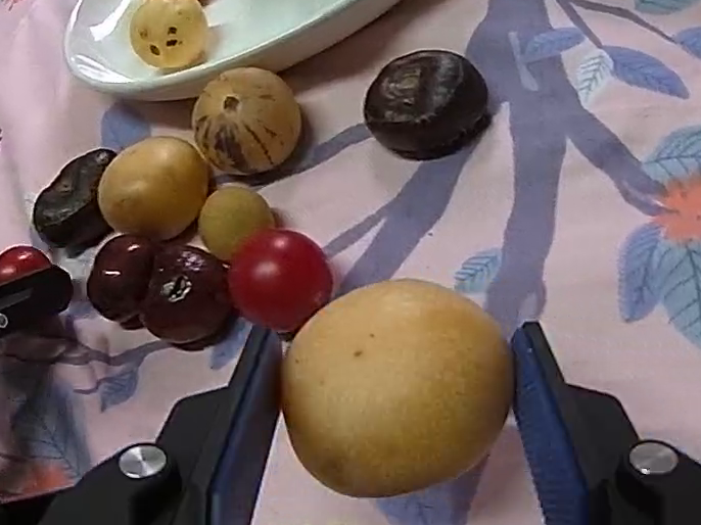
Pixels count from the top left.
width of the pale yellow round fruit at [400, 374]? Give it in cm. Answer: 4.2 cm
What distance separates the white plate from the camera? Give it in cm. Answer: 30.8 cm
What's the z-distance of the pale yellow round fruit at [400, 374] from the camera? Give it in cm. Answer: 10.3 cm
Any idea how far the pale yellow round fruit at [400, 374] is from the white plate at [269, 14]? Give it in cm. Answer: 24.6 cm
